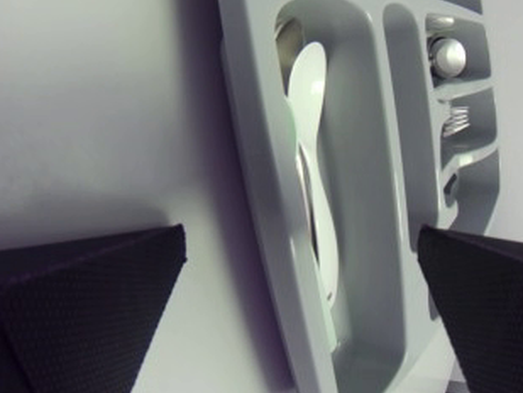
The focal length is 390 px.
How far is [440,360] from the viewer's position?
425mm

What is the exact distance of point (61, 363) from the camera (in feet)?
0.177

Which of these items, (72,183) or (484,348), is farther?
(72,183)

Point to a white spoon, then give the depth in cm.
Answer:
(308,122), 15.5 cm

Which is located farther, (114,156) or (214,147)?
(214,147)

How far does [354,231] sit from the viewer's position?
7.06 inches

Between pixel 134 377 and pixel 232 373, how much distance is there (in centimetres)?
7.4

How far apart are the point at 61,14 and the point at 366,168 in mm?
133

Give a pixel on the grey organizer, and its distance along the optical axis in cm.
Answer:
(237,55), 10.3 cm

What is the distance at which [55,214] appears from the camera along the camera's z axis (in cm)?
9.3

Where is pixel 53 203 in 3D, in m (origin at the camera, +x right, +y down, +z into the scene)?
(-0.056, 0.004, 0.092)

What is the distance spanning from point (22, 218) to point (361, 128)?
133 mm

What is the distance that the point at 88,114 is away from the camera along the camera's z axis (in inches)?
3.86

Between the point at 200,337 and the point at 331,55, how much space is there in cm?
12.4

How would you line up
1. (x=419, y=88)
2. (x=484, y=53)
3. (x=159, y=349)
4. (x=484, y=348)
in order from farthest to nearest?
1. (x=484, y=53)
2. (x=419, y=88)
3. (x=159, y=349)
4. (x=484, y=348)

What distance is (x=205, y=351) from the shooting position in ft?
0.444

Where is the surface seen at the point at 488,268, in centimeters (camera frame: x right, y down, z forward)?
(4.4, 1.6, 6.6)

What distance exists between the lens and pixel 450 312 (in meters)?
0.083

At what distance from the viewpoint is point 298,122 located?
0.151 m
